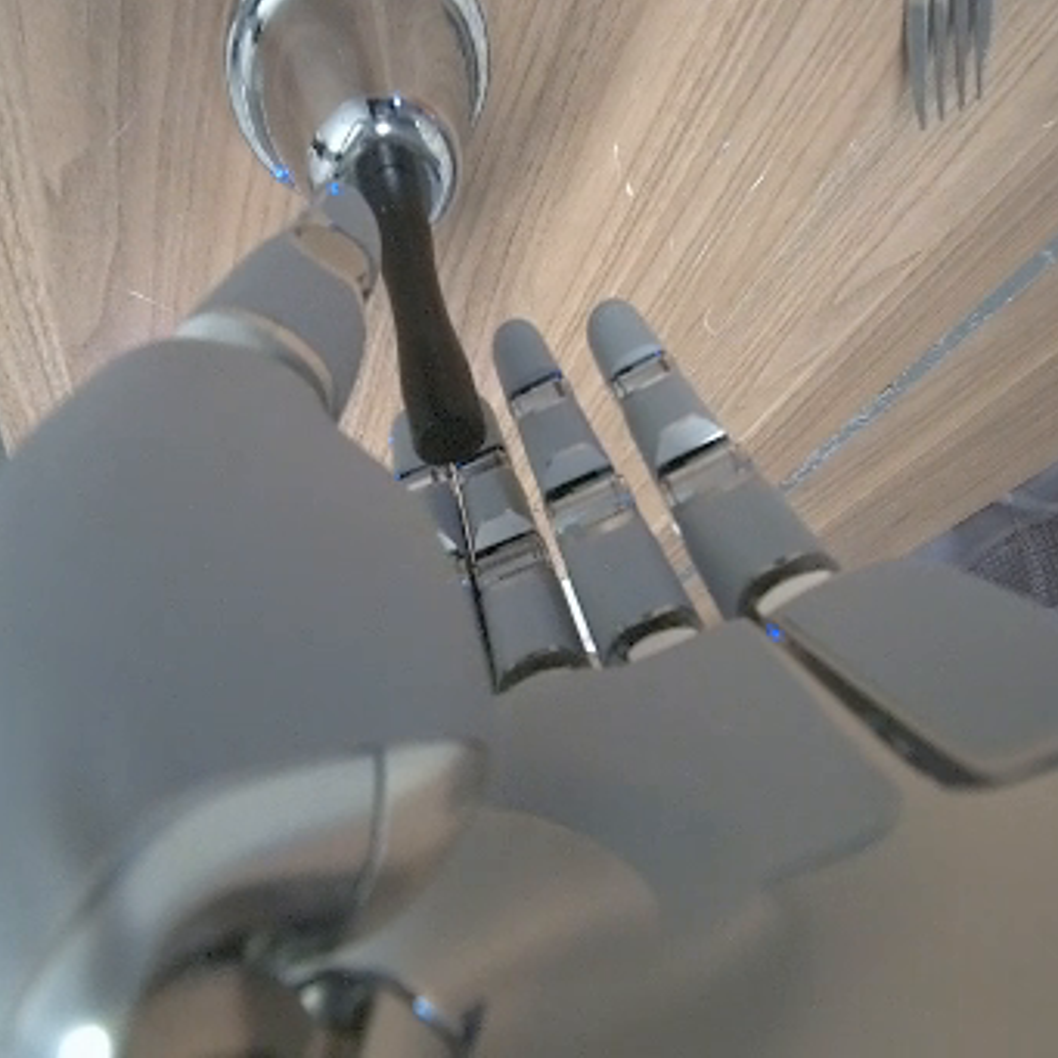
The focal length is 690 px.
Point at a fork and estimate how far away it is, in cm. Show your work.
Pixel: (947, 4)
Edges: (907, 34), (988, 34)
Size in pixels = 988 − 907 = 81 px
Actual size ≈ 2.8 cm
Distance from the camera = focal length × actual size ÷ size in pixels = 690 × 2.8 ÷ 81 = 23.9 cm
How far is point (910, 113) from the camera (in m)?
0.26
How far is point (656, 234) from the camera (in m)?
0.28
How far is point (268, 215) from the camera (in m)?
0.23
